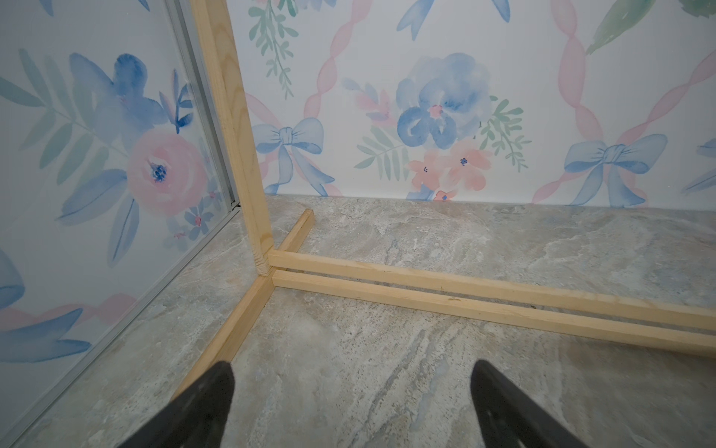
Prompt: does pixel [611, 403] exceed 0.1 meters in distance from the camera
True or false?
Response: True

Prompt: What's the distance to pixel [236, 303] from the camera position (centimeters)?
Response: The camera is 27.5 centimeters from pixel [236, 303].

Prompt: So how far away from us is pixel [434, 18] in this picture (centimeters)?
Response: I'd say 36.3 centimeters.

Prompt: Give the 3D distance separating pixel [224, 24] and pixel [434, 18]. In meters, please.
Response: Roughly 0.321 meters.

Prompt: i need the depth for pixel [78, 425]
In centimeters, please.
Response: About 18.8 centimeters from the camera.

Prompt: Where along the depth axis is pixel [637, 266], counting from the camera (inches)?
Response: 12.2 inches, roughly.

